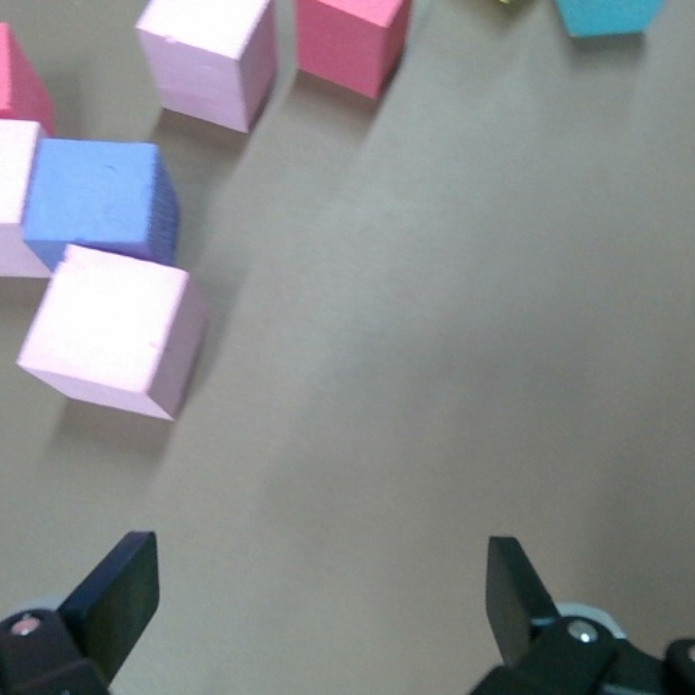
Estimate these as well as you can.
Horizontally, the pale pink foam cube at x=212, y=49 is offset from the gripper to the left.
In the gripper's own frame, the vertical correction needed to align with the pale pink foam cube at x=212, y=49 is 21.7 cm up.
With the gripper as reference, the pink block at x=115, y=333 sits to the left.
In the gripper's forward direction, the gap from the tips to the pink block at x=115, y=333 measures 10.1 cm.
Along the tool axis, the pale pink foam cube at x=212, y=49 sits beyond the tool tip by 16.4 cm.
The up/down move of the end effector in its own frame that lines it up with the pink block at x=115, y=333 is 6.3 cm up.
